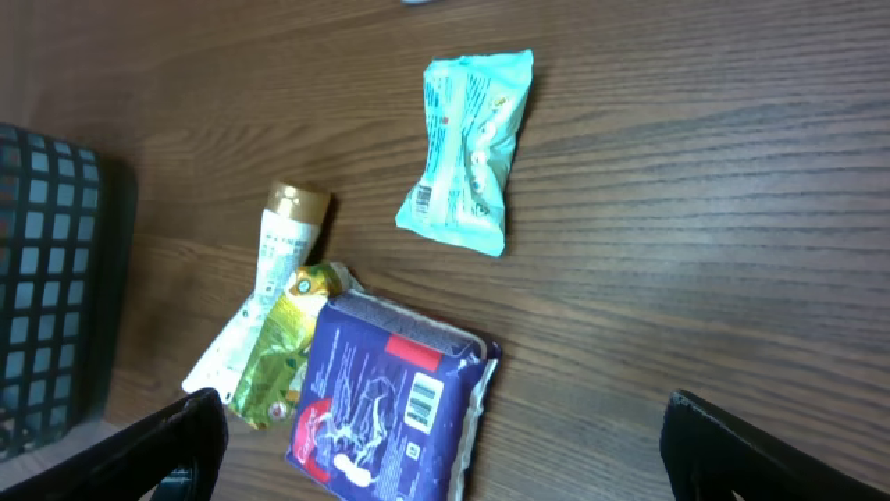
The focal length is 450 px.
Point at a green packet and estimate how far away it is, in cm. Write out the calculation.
Position in the image: (267, 394)
Edge pixels: (247, 421), (335, 264)
Apparent size = sqrt((335 - 247)^2 + (421 - 264)^2) = 180 px
Physical size ≈ 13.7 cm
Depth = focal length * physical size / apparent size = 450 * 13.7 / 180 = 34.2 cm
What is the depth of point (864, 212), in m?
0.220
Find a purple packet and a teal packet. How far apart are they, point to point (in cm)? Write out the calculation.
Purple packet: pixel (399, 369), depth ≈ 27.8 cm
Teal packet: pixel (477, 85), depth ≈ 29.0 cm
Difference across the image ≈ 18.6 cm
Depth difference = 29.0 - 27.8 = 1.2 cm
Distance = sqrt(difference across the image^2 + depth difference^2) = sqrt(18.6^2 + 1.2^2) = 18.6 cm
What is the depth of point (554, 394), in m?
0.288
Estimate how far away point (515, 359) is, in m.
0.302
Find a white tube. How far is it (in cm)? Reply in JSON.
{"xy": [295, 210], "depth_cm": 35.2}
